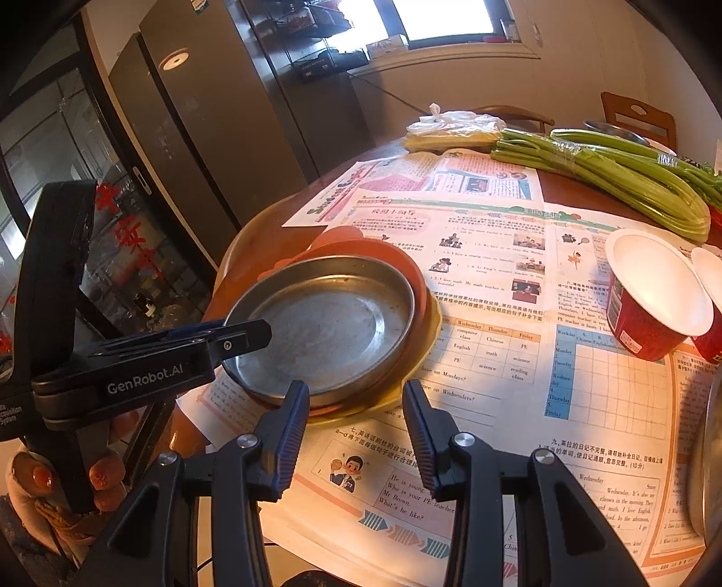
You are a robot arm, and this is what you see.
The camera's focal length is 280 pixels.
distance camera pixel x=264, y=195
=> I'd say 949mm.
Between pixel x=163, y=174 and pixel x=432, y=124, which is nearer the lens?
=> I'd say pixel x=432, y=124.
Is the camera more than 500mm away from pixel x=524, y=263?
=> No.
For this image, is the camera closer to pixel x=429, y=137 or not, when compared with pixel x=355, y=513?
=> No.
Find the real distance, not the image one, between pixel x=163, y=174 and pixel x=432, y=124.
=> About 1327mm apart.
